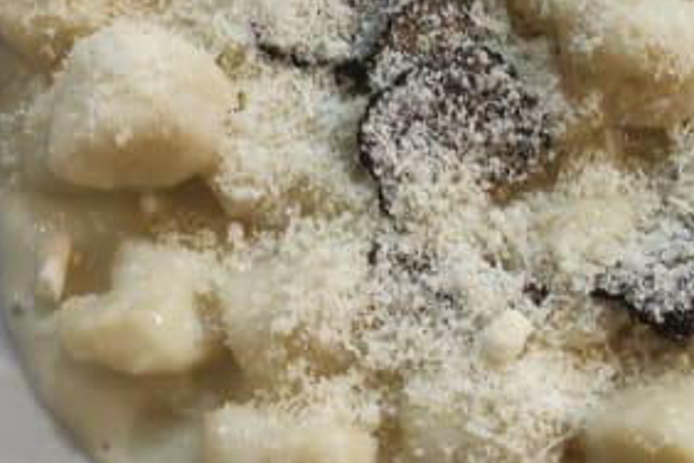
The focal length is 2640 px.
By my estimate, the black truffle slice at x=451, y=126 is 452 mm from the camera.
By my estimate, the gnocchi dish at x=495, y=168 is 454 mm from the camera.
By my estimate, point x=426, y=245 is 447 mm from the camera.
By my estimate, point x=99, y=237 is 457 mm from the camera.
By my estimate, point x=601, y=161 is 460 mm from the camera.
By my estimate, point x=38, y=328 is 449 mm from the camera.
Measured point to point, point x=426, y=245 and the gnocchi dish at x=495, y=168 are 18 mm apart.
